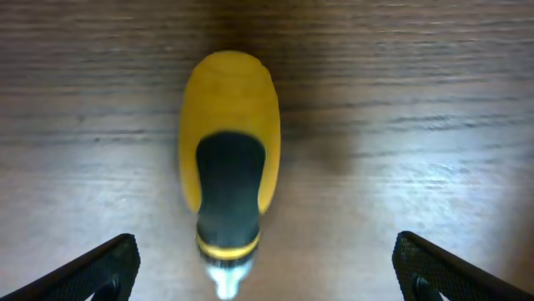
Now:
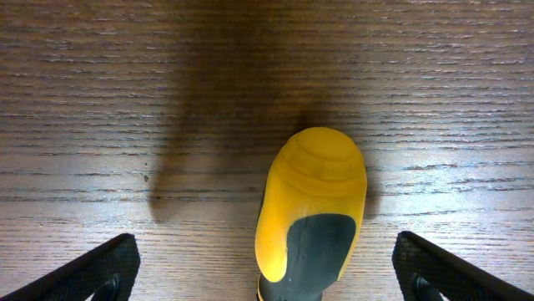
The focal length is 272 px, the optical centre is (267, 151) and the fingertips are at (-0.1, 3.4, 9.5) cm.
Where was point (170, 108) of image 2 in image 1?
[93, 41]
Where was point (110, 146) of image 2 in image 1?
[44, 85]
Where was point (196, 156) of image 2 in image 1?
[127, 95]
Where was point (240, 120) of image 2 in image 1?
[164, 54]
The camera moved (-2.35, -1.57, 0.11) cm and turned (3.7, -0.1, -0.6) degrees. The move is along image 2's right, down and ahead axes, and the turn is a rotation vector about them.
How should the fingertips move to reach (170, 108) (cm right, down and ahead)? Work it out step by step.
In image 1: (93, 41)
Lens distortion: small
Corrected for the turn = (93, 41) rotated by (-3.7, 0.1, 0.6) degrees = (99, 59)
Parallax in x = 99 - 170 = -71 px
Pixels from centre = 99 - 267 = -168 px
Depth = (focal length × move right - pixels from centre × move ahead) / parallax = (272 × (-2.35) - (-168) × 0.11) / (-71) = (-639.2 - (-18.48)) / (-71) = -620.72 / (-71) = 8.7 cm
Right of the camera = (x - centre x) × depth / focal length = (170 - 267) × 8.7 / 272 = -3.1 cm
Down from the camera = (y - centre y) × depth / focal length = (108 - 151) × 8.7 / 272 = -1.4 cm
Offset = (right, down, depth) - fingertips = (-3.1, -1.4, 8.7) - (-0.1, 3.4, 9.5) = (-3.0, -4.8, -0.8) cm
Would the fingertips close on that exact spot? no
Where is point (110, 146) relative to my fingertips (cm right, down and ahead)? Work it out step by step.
In image 1: (44, 85)
Lens distortion: small
Corrected for the turn = (44, 85) rotated by (-3.7, 0.1, 0.6) degrees = (48, 101)
Parallax in x = 48 - 110 = -62 px
Pixels from centre = 48 - 267 = -219 px
Depth = (focal length × move right - pixels from centre × move ahead) / parallax = (272 × (-2.35) - (-219) × 0.11) / (-62) = (-639.2 - (-24.09)) / (-62) = -615.11 / (-62) = 9.9 cm
Right of the camera = (x - centre x) × depth / focal length = (110 - 267) × 9.9 / 272 = -5.7 cm
Down from the camera = (y - centre y) × depth / focal length = (146 - 151) × 9.9 / 272 = -0.2 cm
Offset = (right, down, depth) - fingertips = (-5.7, -0.2, 9.9) - (-0.1, 3.4, 9.5) = (-5.6, -3.6, 0.4) cm
Would the fingertips close on that exact spot? no
